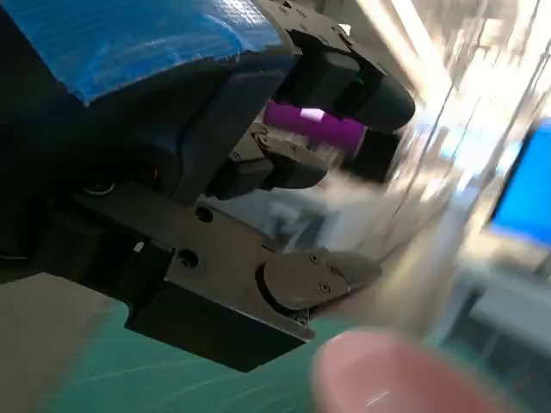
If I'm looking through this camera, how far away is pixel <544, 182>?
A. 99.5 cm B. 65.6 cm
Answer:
A.
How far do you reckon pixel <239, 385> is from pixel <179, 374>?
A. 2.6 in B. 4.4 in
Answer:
A.
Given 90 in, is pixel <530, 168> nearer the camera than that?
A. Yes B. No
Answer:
A.
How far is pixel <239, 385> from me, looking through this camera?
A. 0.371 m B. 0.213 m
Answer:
A.
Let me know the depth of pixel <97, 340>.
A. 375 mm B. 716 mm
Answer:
A.
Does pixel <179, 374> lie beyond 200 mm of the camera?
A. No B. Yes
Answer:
B.
